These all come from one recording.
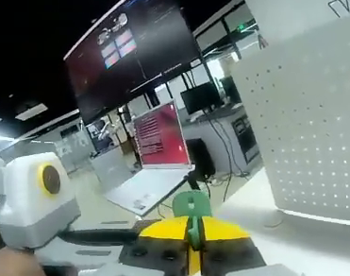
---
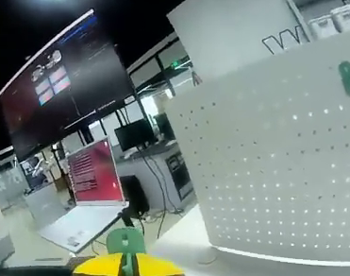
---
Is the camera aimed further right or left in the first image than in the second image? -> Left
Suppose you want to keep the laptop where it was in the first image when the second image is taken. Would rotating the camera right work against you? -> Yes
